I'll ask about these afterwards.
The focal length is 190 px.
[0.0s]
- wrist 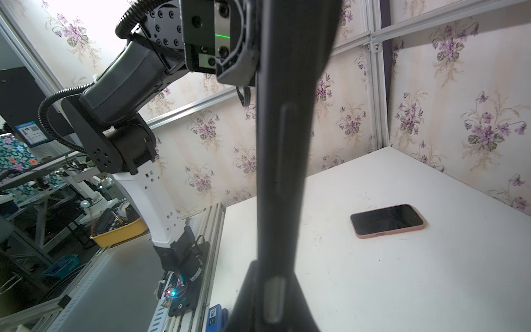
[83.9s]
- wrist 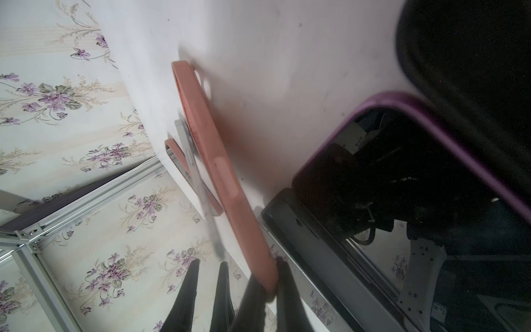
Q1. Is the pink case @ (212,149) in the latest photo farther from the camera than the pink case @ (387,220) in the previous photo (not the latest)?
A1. nope

